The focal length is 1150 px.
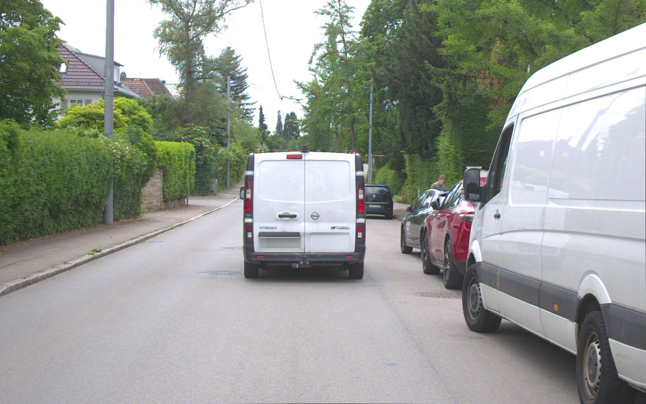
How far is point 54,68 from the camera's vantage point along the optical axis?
36942mm

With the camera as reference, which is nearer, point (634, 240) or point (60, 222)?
point (634, 240)

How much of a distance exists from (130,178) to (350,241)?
68.8ft

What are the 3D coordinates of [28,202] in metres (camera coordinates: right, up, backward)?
(-5.91, -0.10, -23.32)

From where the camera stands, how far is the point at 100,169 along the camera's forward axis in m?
30.8

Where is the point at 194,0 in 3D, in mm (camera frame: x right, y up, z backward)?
(-8541, 13259, -77902)

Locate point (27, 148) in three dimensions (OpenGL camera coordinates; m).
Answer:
(-5.71, 0.95, -22.43)

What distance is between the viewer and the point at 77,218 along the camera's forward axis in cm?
2953

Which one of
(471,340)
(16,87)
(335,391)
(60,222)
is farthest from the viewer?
(16,87)

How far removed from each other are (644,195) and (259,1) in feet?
230

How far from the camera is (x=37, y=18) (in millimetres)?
37251

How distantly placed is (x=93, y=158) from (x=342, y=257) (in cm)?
1439

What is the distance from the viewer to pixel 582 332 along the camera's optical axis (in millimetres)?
8004

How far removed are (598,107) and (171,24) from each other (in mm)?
66095

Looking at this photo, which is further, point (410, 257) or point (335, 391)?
point (410, 257)

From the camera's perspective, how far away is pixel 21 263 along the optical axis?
19642 millimetres

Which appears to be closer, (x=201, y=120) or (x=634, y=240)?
(x=634, y=240)

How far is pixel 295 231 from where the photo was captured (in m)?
16.5

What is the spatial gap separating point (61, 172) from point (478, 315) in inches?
625

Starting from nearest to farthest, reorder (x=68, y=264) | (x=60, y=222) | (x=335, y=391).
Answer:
(x=335, y=391) < (x=68, y=264) < (x=60, y=222)

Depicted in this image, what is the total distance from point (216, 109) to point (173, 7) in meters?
7.76

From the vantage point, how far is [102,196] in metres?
32.0

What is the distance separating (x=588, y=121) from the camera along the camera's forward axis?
833cm
